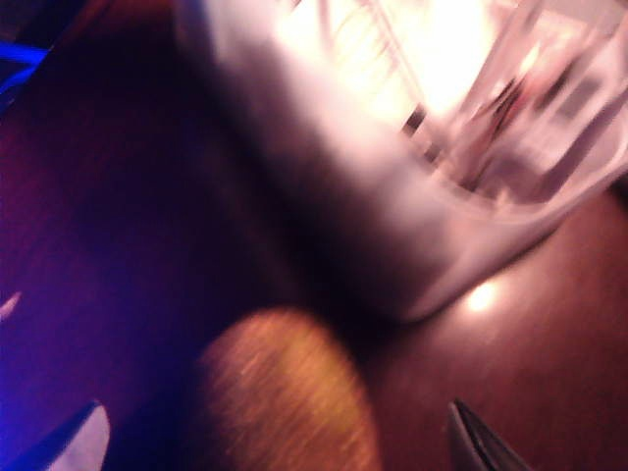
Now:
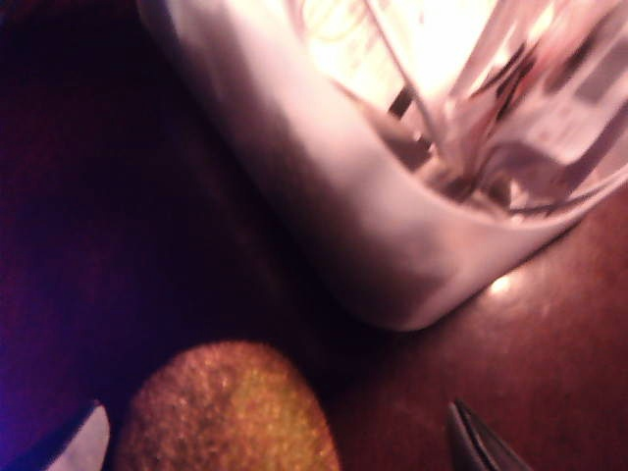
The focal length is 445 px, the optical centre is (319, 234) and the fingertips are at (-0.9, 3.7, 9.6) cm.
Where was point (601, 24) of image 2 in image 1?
[572, 64]
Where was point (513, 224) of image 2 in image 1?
[505, 218]
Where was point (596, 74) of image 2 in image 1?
[568, 102]
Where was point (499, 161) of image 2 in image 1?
[493, 170]
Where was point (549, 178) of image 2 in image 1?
[532, 185]
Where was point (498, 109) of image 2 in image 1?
[494, 129]
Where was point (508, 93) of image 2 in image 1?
[501, 117]
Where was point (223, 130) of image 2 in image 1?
[252, 142]
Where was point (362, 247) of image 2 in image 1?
[381, 239]
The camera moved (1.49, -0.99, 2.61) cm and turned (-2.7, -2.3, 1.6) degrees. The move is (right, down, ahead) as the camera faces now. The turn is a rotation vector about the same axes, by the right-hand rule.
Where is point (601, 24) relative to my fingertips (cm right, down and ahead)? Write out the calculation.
Same point in image 1: (572, 64)
Lens distortion: small
Corrected for the turn = (572, 64) rotated by (2.7, 2.3, -1.6) degrees = (596, 27)
Shift in x = 596 - 601 = -5 px, too small to triangulate
Depth ≈ 9.5 cm
Right of the camera = (x - centre x) · depth / focal length = (601 - 319) · 9.5 / 445 = 6.0 cm
Down from the camera = (y - centre y) · depth / focal length = (24 - 234) · 9.5 / 445 = -4.5 cm
From the fingertips = (right, down, depth) - fingertips = (6.0, -4.5, 9.5) - (-0.9, 3.7, 9.6) = (6.9, -8.2, -0.1) cm
Between the fingers? no
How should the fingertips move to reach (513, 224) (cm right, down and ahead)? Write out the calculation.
Same point in image 1: (505, 218)
Lens distortion: small
Corrected for the turn = (505, 218) rotated by (2.7, 2.3, -1.6) degrees = (526, 191)
Shift in y = 191 - 224 = -33 px
Pixels from centre = 191 - 234 = -43 px
Depth = (focal length · move down - pixels from centre · move ahead) / shift = (445 · (-0.99) - (-43) · 2.61) / (-33) = (-440.55 - (-112.23)) / (-33) = -328.32 / (-33) = 9.9 cm
Right of the camera = (x - centre x) · depth / focal length = (513 - 319) · 9.9 / 445 = 4.3 cm
Down from the camera = (y - centre y) · depth / focal length = (224 - 234) · 9.9 / 445 = -0.2 cm
From the fingertips = (right, down, depth) - fingertips = (4.3, -0.2, 9.9) - (-0.9, 3.7, 9.6) = (5.2, -3.9, 0.3) cm
Between the fingers? no
